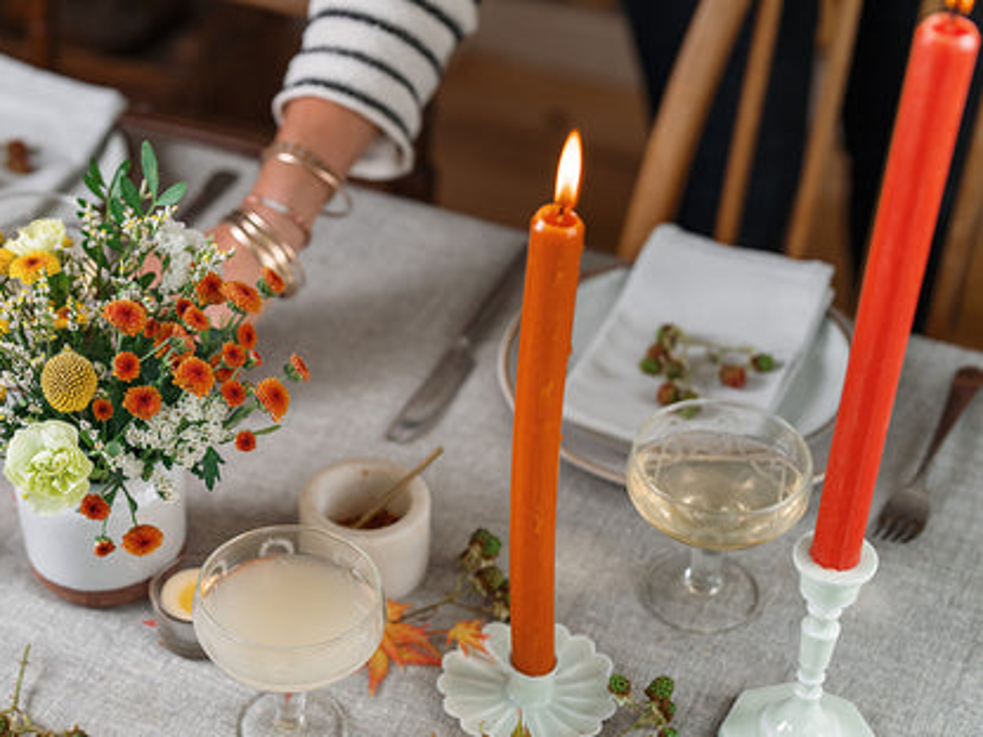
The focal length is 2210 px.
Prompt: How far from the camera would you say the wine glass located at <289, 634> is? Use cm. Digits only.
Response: 120

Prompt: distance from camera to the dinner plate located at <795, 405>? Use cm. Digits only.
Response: 142

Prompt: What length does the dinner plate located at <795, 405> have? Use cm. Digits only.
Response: 22

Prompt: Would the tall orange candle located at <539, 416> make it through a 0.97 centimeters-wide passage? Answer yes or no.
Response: No

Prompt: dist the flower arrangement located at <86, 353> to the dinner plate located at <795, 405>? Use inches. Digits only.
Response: 19

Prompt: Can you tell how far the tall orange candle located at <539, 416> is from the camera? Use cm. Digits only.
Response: 111

